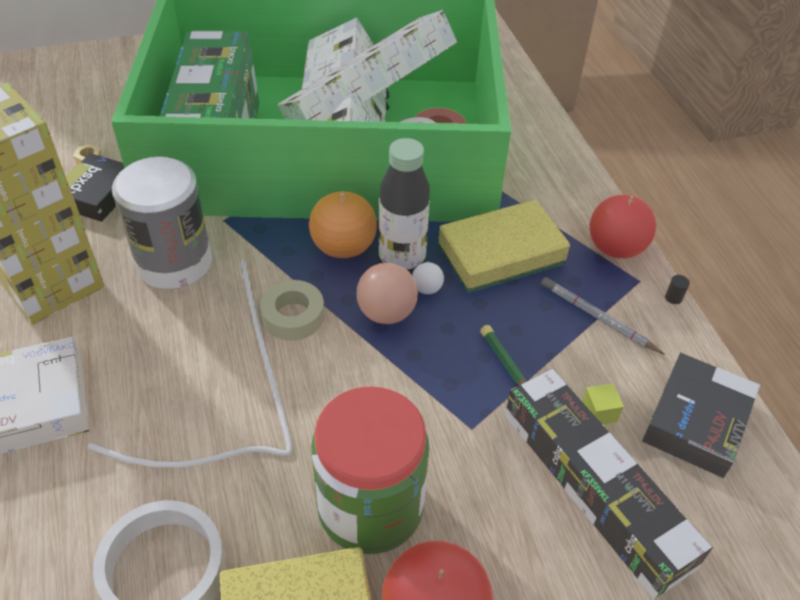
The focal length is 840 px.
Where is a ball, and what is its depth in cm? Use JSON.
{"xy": [428, 278], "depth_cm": 80.0}
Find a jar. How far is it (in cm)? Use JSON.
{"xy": [370, 468], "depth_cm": 56.6}
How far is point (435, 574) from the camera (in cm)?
56.3
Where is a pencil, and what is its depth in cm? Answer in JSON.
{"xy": [503, 355], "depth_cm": 76.3}
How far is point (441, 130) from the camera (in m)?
0.800
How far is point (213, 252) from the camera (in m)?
0.852
